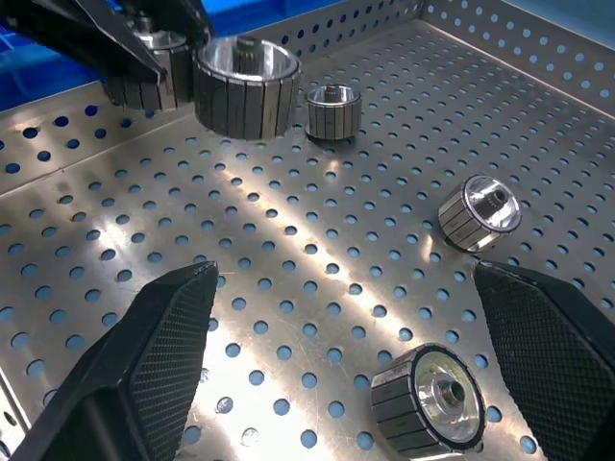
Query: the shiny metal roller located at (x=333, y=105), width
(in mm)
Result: It measures about 36mm.
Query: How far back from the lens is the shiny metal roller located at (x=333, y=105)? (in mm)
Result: 254mm or so.
